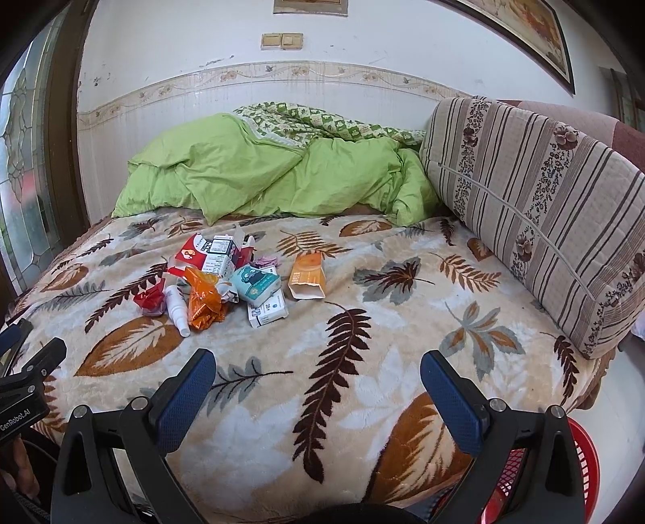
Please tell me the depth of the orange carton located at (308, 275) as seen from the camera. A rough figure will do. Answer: Approx. 37 cm
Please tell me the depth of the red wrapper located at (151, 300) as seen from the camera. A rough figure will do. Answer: Approx. 28 cm
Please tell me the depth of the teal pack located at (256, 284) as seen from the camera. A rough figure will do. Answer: Approx. 33 cm
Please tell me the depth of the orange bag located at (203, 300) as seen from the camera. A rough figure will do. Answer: Approx. 28 cm
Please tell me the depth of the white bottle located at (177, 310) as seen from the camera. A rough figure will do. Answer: Approx. 29 cm
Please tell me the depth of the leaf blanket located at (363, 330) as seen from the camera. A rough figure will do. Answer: Approx. 31 cm
